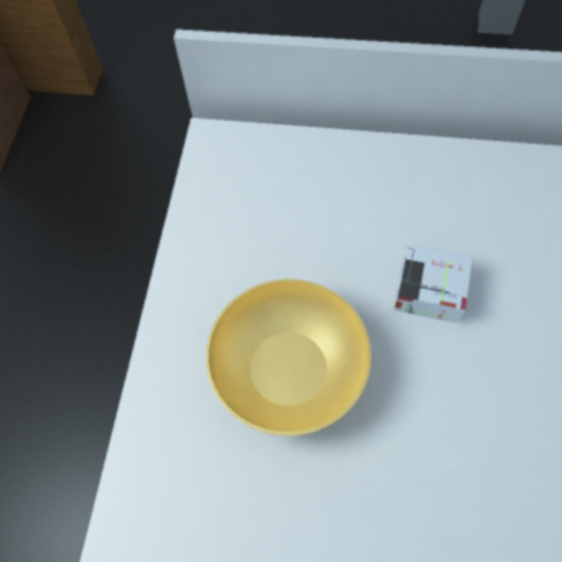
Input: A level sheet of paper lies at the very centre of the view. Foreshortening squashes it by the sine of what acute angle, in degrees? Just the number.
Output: 63
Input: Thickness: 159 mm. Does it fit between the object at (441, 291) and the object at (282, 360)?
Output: no
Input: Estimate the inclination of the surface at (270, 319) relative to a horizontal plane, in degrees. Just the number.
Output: 39
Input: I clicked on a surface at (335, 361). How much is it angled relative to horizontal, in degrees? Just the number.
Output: 36
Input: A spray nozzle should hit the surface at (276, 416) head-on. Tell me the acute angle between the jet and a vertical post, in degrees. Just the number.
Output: 40
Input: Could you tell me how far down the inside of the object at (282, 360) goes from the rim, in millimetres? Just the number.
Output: 70
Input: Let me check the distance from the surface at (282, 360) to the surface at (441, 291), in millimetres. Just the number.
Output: 262
